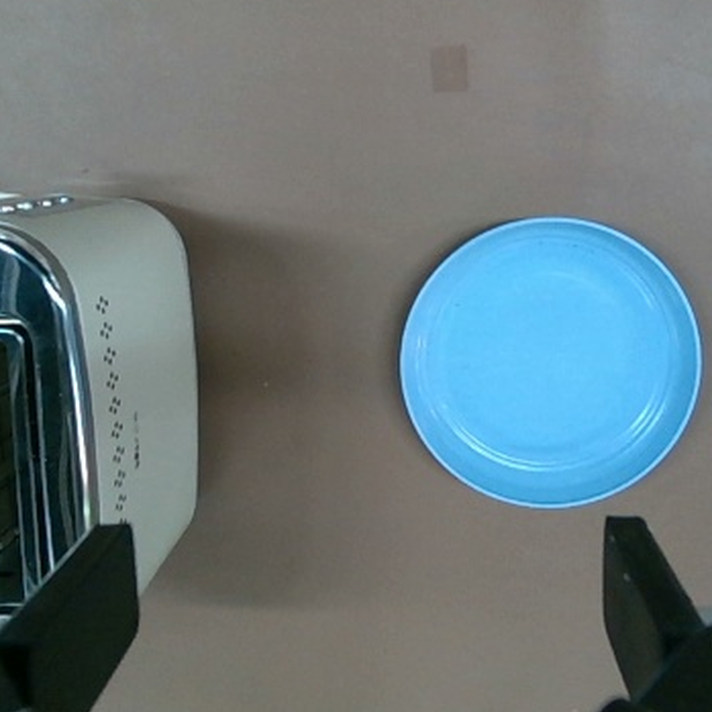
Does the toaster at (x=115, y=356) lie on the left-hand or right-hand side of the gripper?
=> left
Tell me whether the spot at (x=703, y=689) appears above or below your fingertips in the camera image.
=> below
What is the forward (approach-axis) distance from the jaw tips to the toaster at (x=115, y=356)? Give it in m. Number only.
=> 0.241
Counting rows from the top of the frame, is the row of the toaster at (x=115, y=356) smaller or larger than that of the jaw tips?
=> smaller
